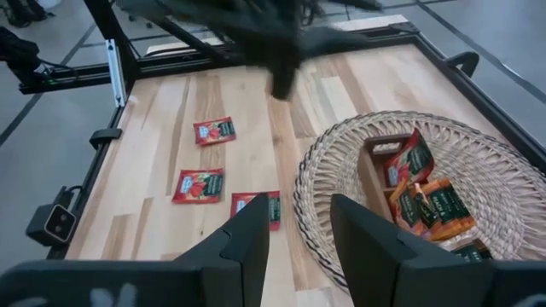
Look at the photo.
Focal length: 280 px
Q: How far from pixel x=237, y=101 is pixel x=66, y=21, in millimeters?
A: It's about 3898 mm.
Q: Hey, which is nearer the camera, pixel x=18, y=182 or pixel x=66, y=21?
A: The nearer one is pixel x=18, y=182.
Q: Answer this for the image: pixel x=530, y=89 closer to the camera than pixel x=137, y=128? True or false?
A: false
